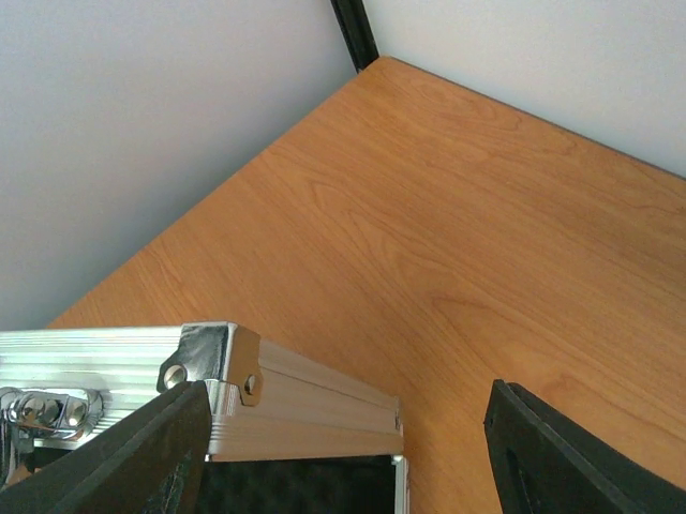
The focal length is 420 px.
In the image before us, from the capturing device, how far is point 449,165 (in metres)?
0.42

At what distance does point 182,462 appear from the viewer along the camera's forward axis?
0.08 m

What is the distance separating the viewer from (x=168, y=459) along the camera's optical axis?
75mm

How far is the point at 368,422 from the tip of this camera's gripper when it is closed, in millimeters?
123

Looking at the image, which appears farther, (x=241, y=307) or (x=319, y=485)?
(x=241, y=307)

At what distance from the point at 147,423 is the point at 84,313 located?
1.645ft

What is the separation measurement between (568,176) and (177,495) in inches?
15.27

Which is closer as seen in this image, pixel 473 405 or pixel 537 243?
pixel 473 405

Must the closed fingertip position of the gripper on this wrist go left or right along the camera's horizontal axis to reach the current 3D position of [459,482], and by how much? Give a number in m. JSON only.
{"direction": "right", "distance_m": 0.076}

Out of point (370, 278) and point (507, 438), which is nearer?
point (507, 438)

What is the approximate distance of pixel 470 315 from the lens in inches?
13.17

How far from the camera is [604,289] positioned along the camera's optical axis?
309 millimetres

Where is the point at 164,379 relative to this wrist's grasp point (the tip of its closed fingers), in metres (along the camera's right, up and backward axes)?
(-0.047, 0.002, -0.012)

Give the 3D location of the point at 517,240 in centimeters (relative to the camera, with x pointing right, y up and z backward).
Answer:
(14.6, 1.3, -35.3)

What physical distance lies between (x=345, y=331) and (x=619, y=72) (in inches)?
11.70

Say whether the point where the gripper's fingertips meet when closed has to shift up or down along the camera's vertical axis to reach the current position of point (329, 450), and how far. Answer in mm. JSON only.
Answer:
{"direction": "down", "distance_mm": 41}

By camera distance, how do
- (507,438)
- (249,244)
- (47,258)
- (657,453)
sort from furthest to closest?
1. (47,258)
2. (249,244)
3. (657,453)
4. (507,438)

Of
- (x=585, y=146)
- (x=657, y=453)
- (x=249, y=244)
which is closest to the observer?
(x=657, y=453)

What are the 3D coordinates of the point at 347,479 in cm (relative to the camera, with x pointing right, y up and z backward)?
(0.3, -15.1, -28.3)

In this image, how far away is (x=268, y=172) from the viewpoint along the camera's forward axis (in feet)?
1.67

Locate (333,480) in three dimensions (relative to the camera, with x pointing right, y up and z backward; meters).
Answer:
(-0.007, -0.154, -0.286)

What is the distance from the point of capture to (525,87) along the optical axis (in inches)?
15.93

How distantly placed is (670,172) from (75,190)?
0.60m

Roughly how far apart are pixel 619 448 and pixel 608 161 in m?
0.23

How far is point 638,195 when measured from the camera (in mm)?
337

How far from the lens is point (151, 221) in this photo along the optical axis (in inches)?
22.20

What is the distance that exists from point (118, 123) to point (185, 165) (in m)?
0.10
